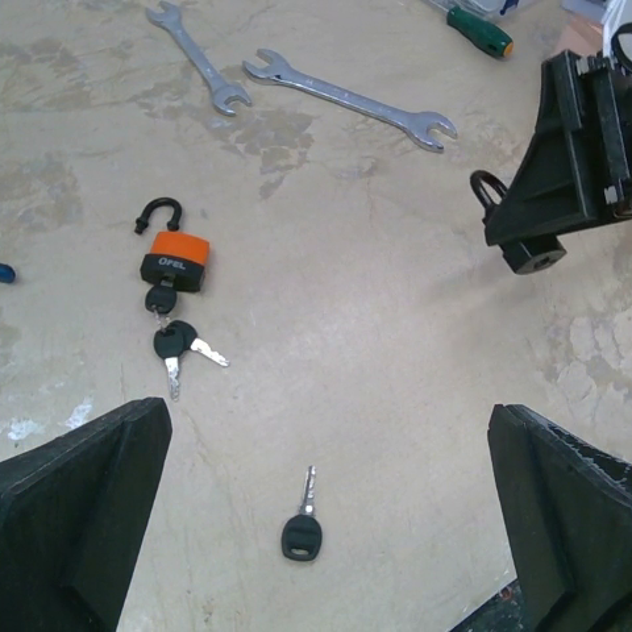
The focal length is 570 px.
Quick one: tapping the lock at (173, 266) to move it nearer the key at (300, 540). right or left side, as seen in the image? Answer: left
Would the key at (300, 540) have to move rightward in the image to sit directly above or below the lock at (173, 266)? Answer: no
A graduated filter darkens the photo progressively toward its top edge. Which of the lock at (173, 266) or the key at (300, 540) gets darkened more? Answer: the lock
